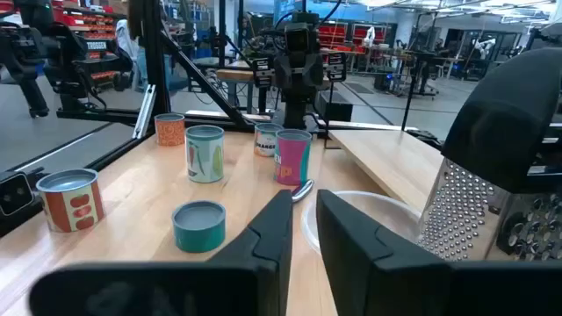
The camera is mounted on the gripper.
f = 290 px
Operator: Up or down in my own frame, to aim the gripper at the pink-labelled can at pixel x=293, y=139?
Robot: down
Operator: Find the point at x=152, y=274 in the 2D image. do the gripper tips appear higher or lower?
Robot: higher
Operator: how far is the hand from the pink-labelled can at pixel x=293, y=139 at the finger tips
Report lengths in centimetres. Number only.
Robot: 41.1
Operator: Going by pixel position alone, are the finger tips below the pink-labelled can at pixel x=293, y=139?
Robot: yes
